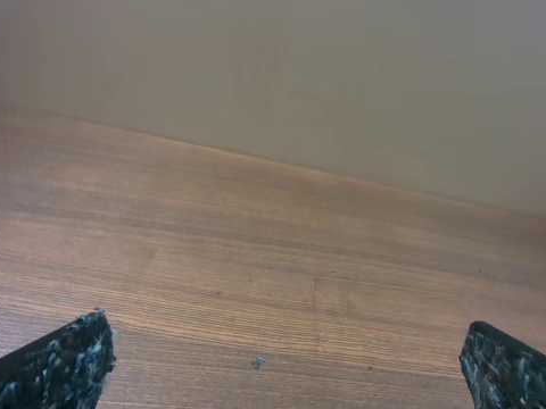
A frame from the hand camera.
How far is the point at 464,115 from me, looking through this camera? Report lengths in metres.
0.583m
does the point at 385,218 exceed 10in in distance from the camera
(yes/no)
Yes
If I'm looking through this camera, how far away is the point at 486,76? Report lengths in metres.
0.551m
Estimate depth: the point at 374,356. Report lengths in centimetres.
31.6cm
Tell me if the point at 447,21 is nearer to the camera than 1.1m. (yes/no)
Yes
